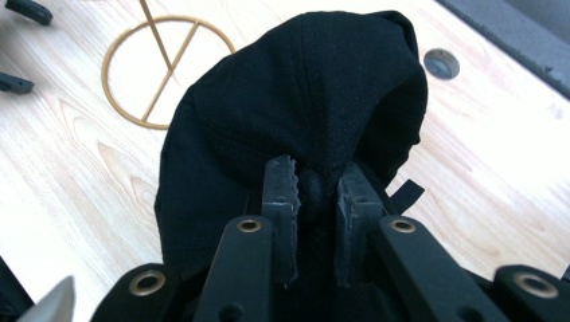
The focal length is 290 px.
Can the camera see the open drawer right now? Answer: no
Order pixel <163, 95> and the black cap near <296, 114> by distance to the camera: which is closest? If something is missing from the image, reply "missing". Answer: the black cap near <296, 114>
